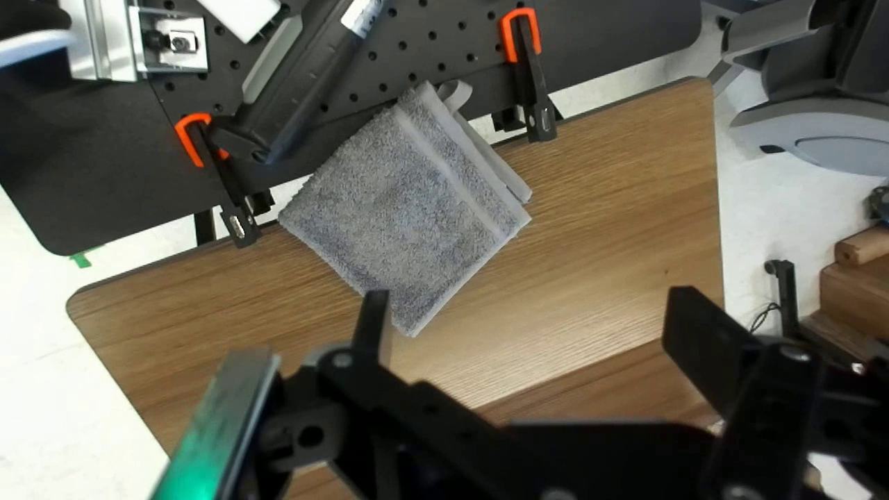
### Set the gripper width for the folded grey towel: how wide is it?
18.2 centimeters

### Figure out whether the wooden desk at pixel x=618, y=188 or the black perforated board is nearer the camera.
the black perforated board

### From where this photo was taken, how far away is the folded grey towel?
46.4 centimeters

